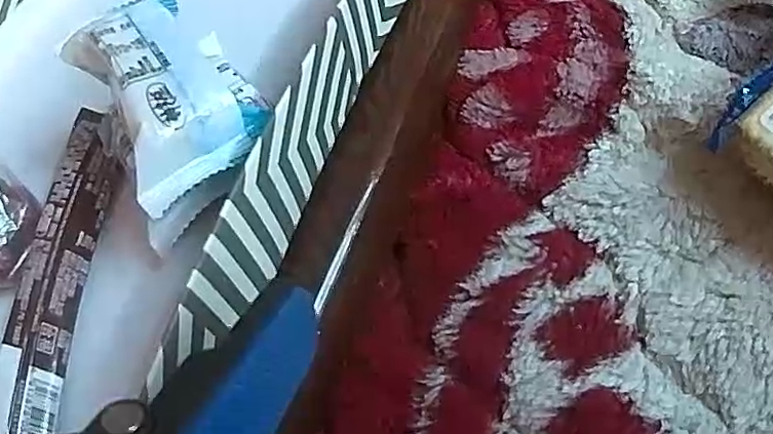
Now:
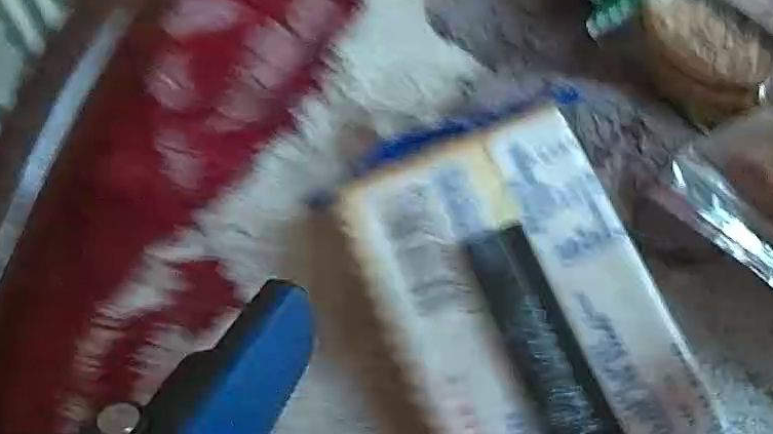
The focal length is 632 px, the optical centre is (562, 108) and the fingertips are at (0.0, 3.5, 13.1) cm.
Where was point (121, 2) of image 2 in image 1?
[428, 54]
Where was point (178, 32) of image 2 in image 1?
[478, 76]
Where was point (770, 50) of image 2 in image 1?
out of view
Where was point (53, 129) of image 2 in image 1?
[384, 152]
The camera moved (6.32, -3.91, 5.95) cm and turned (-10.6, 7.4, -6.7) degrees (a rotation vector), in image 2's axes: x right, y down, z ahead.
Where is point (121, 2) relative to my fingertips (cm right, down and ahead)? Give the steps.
Match in image 1: (428, 54)
Lens distortion: too large to triangulate
Depth ≈ 16.5 cm
Right of the camera ≈ -14.2 cm
Down from the camera ≈ -3.4 cm
From the fingertips = (right, down, depth) − fingertips = (-14.2, -3.4, 16.5) − (0.0, 3.5, 13.1) = (-14.2, -6.9, 3.4) cm
Would the fingertips close on that exact spot? no
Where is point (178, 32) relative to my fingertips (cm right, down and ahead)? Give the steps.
Match in image 1: (478, 76)
Lens distortion: too large to triangulate
Depth ≈ 17.4 cm
Right of the camera ≈ -12.3 cm
Down from the camera ≈ -2.4 cm
From the fingertips = (right, down, depth) − fingertips = (-12.3, -2.4, 17.4) − (0.0, 3.5, 13.1) = (-12.3, -5.9, 4.3) cm
Would the fingertips close on that exact spot? no
